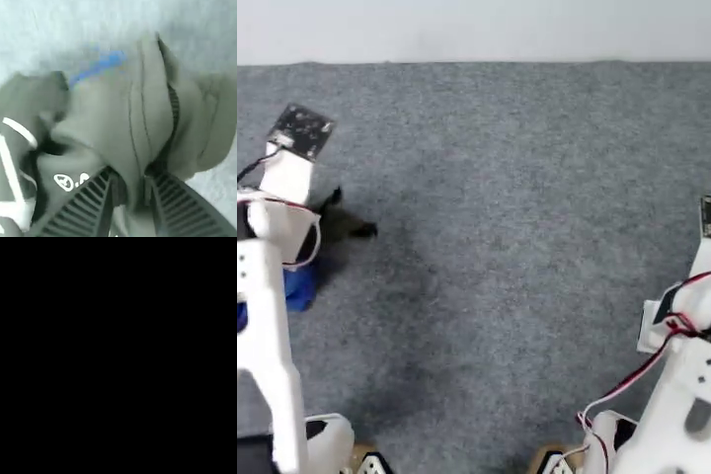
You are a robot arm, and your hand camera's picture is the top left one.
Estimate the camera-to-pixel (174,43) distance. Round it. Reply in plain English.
It's 23 centimetres away.
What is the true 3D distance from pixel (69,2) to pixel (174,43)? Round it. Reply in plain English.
The distance is about 10 centimetres.
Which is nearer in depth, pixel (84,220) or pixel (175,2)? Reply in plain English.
Looks like pixel (84,220).
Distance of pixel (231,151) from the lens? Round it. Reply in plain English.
Close to 22 centimetres.
